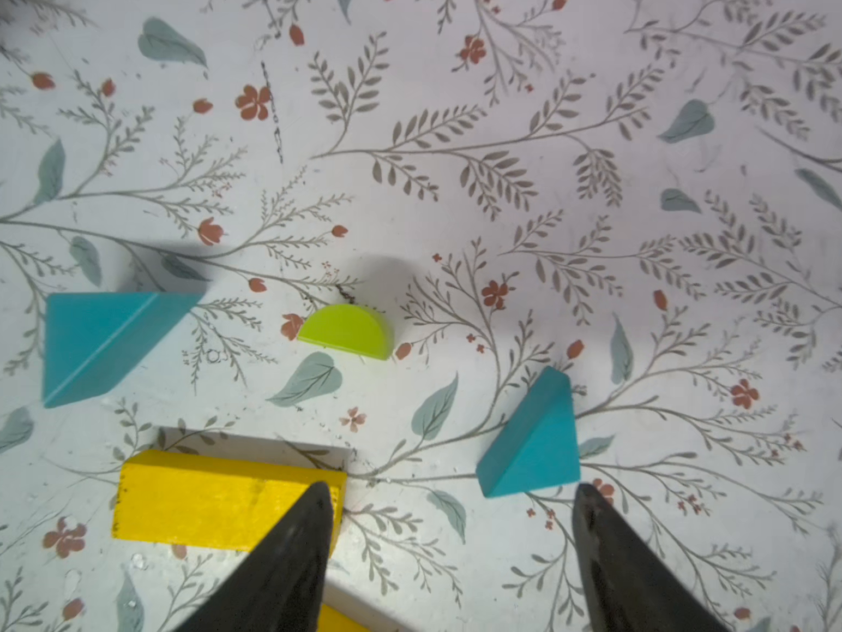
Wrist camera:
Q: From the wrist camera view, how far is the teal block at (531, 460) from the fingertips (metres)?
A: About 0.065 m.
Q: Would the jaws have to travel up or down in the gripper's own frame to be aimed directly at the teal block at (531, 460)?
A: Down.
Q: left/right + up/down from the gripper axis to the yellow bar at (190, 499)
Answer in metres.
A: Left 0.112 m, down 0.052 m.
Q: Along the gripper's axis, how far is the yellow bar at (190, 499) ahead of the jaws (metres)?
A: About 0.039 m.
